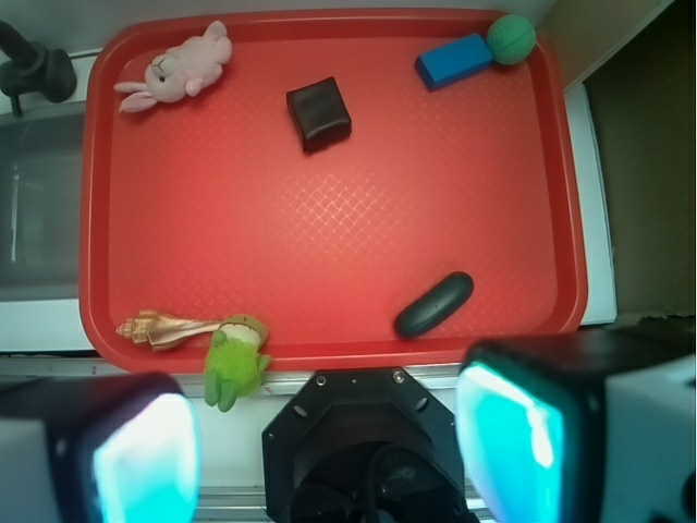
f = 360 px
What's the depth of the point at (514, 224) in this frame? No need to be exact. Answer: 31 centimetres
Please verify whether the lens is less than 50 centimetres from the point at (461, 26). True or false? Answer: true
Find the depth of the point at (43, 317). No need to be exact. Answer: 30 centimetres
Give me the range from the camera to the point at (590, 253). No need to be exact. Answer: 32 centimetres
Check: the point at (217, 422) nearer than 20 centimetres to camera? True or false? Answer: false
